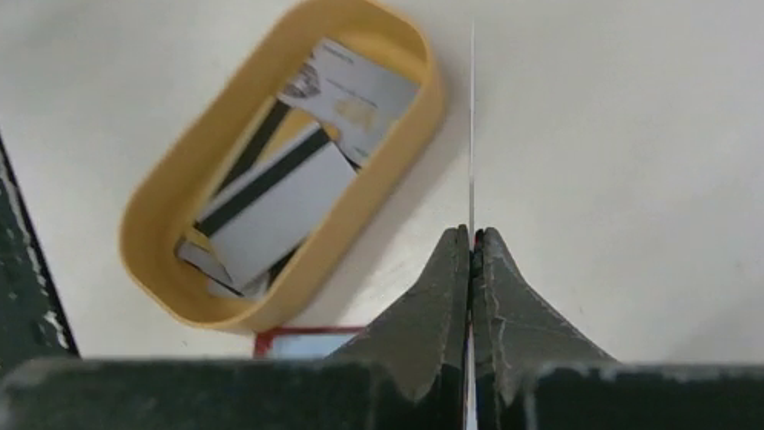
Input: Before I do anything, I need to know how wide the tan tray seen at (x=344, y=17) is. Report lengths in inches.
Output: 4.3 inches
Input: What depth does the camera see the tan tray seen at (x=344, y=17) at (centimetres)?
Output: 38.5 centimetres
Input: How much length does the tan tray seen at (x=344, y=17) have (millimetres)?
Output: 193 millimetres
